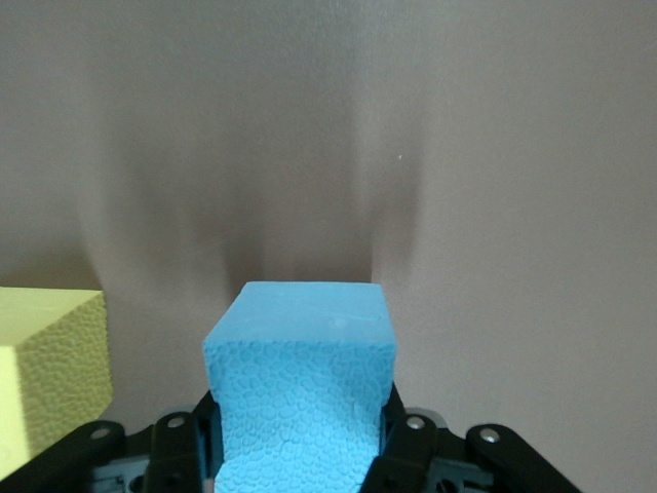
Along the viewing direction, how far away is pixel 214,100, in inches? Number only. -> 6.8
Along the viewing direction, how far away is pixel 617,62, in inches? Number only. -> 6.9
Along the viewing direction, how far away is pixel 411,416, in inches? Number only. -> 4.7
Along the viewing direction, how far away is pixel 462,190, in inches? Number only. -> 7.3
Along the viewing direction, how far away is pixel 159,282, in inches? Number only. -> 7.5
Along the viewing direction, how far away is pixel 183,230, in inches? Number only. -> 7.3
